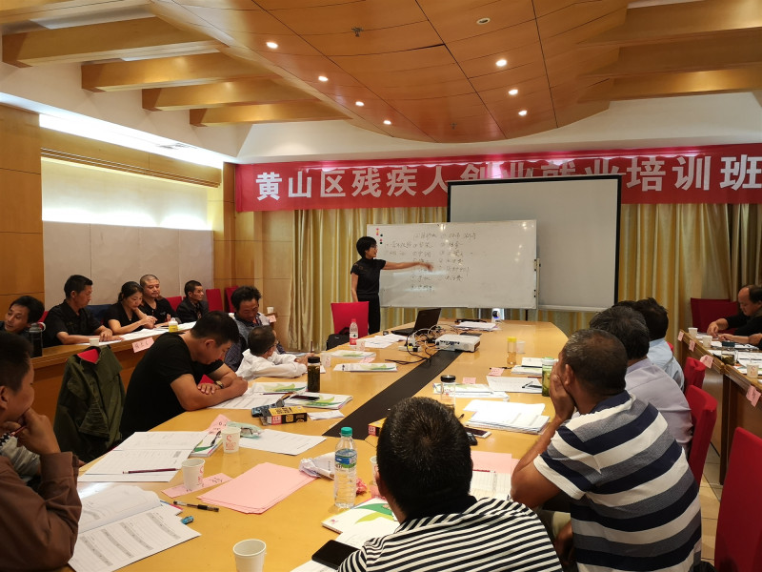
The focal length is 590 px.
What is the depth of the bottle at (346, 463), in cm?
173.9
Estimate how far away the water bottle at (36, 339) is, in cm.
390.2
